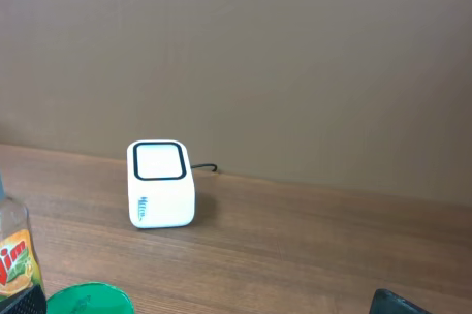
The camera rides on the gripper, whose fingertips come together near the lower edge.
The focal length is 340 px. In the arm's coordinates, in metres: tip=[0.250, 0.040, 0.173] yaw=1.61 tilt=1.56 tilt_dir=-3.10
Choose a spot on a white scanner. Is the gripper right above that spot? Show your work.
White scanner: at (161, 184)
Where the gripper would land: below the image
Offset right in the image: about -0.056 m
Offset up in the image: about 0.331 m
Image right, in the arm's axes = (cos(yaw), sin(yaw)) = (cos(1.61), sin(1.61)) = (-0.039, 0.999)
Image up, in the arm's axes = (-sin(yaw), cos(yaw)) = (-0.999, -0.039)
Move = offset right * image right + offset up * image up = -0.056 * (-0.039, 0.999) + 0.331 * (-0.999, -0.039) = (-0.328, -0.069) m
Goal = tip + move = (0.250, 0.040) + (-0.328, -0.069) = (-0.078, -0.029) m
Length of the move = sqrt((-0.328)^2 + (-0.069)^2) = 0.335 m
Lined up (within 0.02 m)? 0.335 >= 0.02, so no
